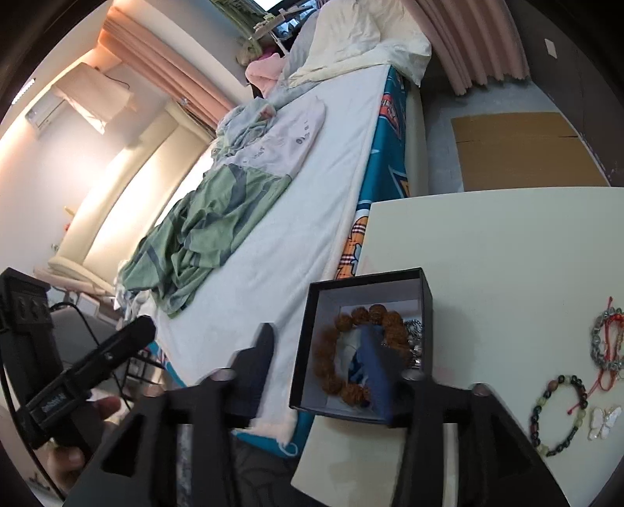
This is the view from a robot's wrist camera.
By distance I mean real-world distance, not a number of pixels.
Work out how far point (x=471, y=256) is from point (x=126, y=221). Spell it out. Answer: two thousand one hundred twenty-six millimetres
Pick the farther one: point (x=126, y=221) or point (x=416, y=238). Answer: point (x=126, y=221)
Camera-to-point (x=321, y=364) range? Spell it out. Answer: two hundred five millimetres
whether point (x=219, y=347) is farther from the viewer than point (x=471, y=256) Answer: yes
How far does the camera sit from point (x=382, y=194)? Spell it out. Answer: three hundred sixty-seven millimetres
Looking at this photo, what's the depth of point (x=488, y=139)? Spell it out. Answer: seven hundred thirty-seven millimetres
